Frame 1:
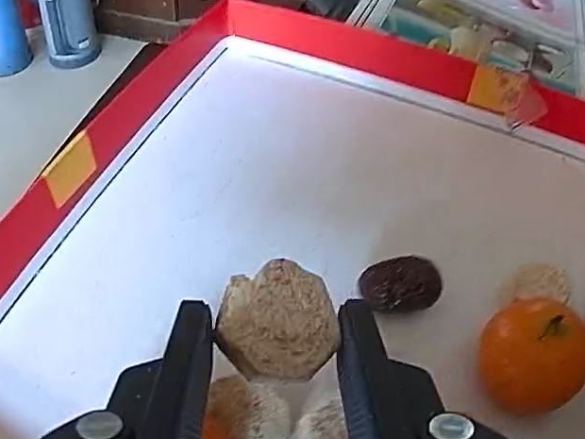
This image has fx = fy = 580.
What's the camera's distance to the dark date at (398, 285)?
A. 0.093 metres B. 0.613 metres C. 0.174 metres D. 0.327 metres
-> C.
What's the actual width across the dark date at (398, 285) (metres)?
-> 0.018 metres.
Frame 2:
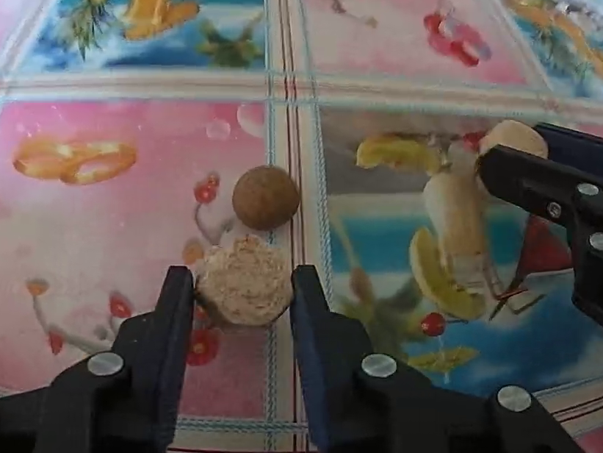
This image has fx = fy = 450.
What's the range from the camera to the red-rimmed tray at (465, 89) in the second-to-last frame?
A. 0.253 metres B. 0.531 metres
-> A.
